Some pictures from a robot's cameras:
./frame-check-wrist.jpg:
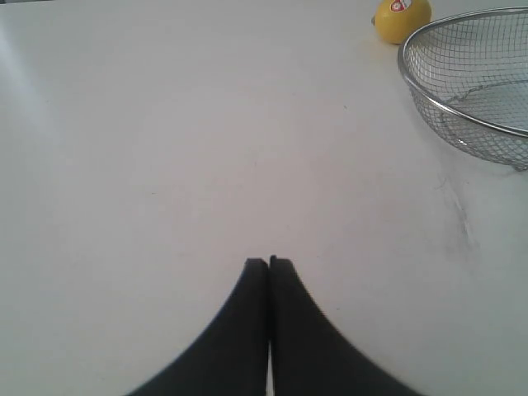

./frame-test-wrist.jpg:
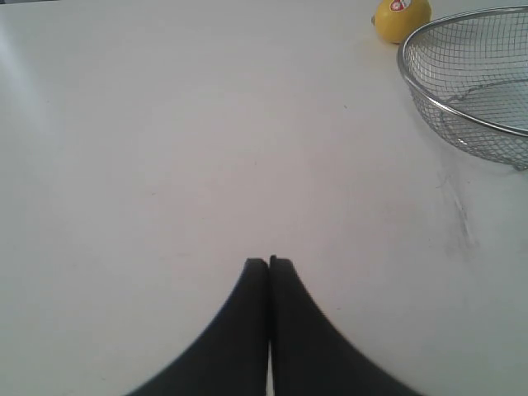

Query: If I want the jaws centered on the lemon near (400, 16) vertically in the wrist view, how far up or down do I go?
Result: 0.082 metres up
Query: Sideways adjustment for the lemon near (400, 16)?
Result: 0.151 metres right
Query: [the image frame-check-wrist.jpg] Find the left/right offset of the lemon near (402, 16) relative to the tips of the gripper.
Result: 0.153 metres right
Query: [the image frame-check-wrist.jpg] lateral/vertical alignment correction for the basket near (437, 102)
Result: 0.127 metres right, 0.019 metres up
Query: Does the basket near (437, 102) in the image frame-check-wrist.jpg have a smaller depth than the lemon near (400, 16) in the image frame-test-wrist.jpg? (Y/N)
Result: Y
